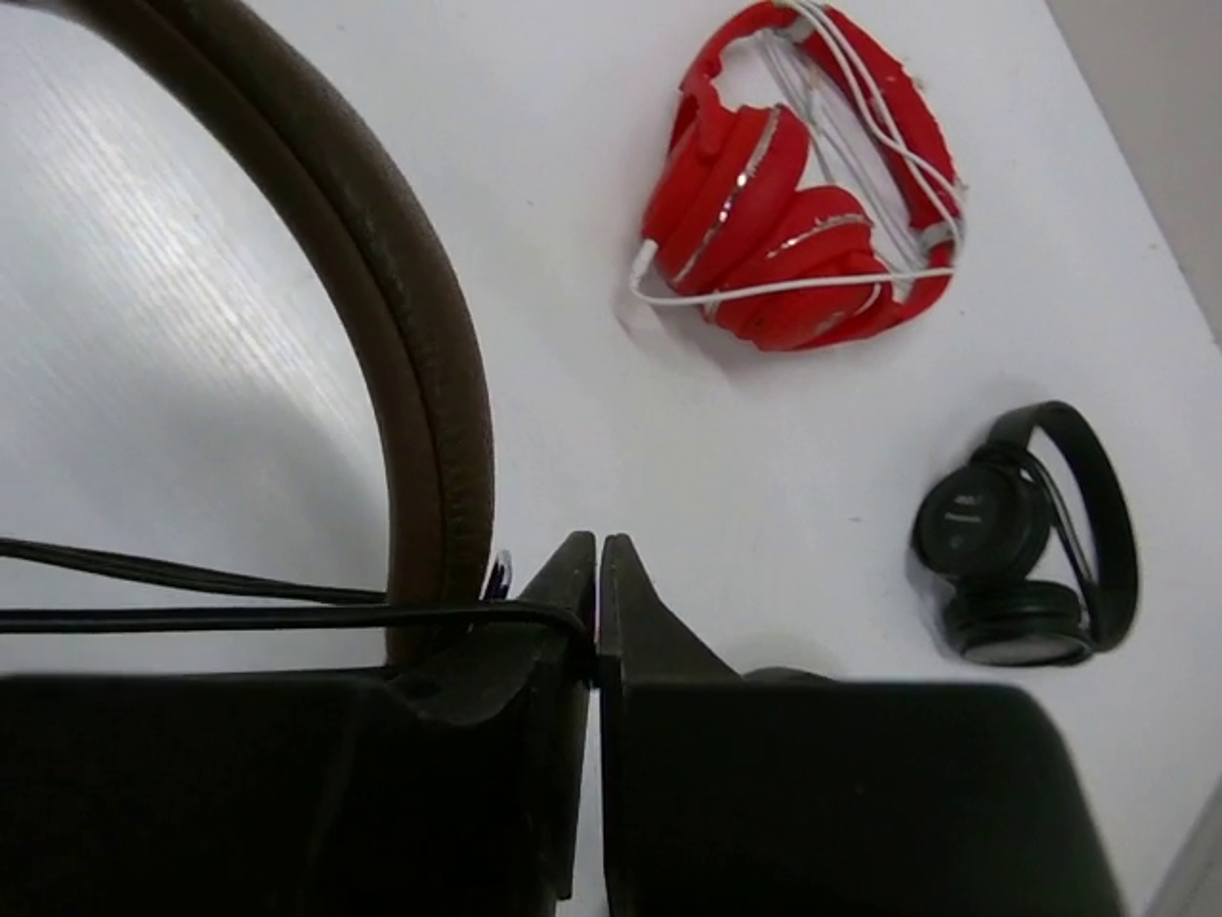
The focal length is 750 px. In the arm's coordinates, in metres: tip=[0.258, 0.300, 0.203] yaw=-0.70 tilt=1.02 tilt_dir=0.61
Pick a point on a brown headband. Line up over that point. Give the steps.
Brown headband: at (252, 90)
Going straight down, the gripper lands at: (451, 538)
Gap right in the picture: about -0.060 m
Gap up in the picture: about 0.051 m
Picture right, in the arm's axes = (cos(yaw), sin(yaw)) = (cos(-0.70), sin(-0.70)) = (0.765, -0.644)
Picture up, in the arm's axes = (-sin(yaw), cos(yaw)) = (0.644, 0.765)
Move = gap right * picture right + gap up * picture up = -0.060 * (0.765, -0.644) + 0.051 * (0.644, 0.765) = (-0.013, 0.078) m
Target = tip + move = (0.258, 0.300) + (-0.013, 0.078) = (0.245, 0.378) m
Length of the move = sqrt((-0.013)^2 + 0.078^2) = 0.079 m
Already lined up (within 0.02 m)? 0.079 >= 0.02, so no
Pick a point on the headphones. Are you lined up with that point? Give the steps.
Headphones: at (982, 530)
Going straight down, the gripper lands at: (451, 538)
Gap right in the picture: about 0.264 m
Gap up in the picture: about 0.003 m
Picture right, in the arm's axes = (cos(yaw), sin(yaw)) = (cos(-0.70), sin(-0.70)) = (0.765, -0.644)
Picture up, in the arm's axes = (-sin(yaw), cos(yaw)) = (0.644, 0.765)
Move = gap right * picture right + gap up * picture up = 0.264 * (0.765, -0.644) + 0.003 * (0.644, 0.765) = (0.204, -0.168) m
Target = tip + move = (0.258, 0.300) + (0.204, -0.168) = (0.462, 0.132) m
Length of the move = sqrt(0.204^2 + (-0.168)^2) = 0.264 m
Lined up (within 0.02 m)? 0.264 >= 0.02, so no
